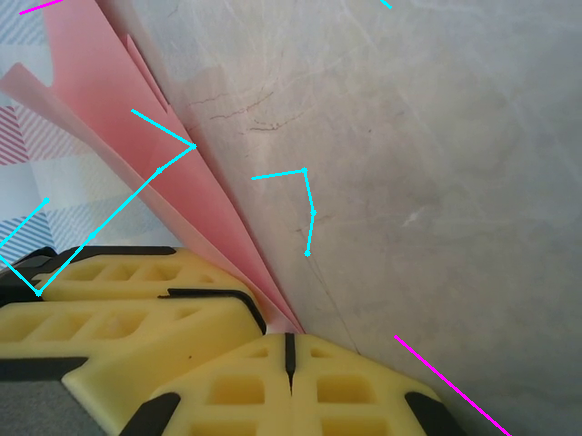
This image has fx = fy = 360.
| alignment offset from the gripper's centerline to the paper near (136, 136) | left by 5.6 cm / up by 4.2 cm |
